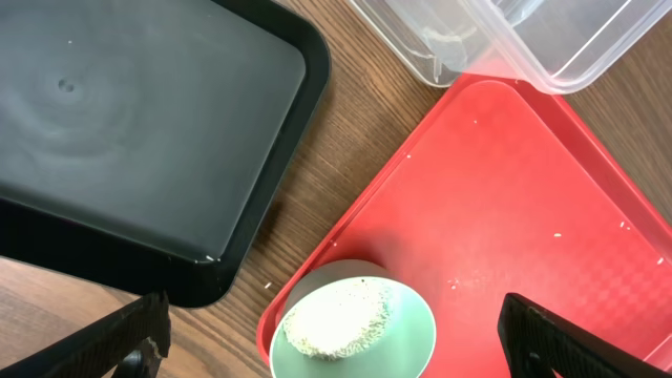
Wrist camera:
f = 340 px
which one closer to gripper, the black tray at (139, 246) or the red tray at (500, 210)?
The black tray.
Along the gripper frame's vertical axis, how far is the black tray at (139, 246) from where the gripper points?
Down 2.6 inches.
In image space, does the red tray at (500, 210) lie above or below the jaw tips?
Above.
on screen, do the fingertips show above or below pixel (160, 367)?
Above.
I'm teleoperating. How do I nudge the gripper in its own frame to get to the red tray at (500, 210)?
Right 5.3 inches; down 2.6 inches; forward 6.8 inches.
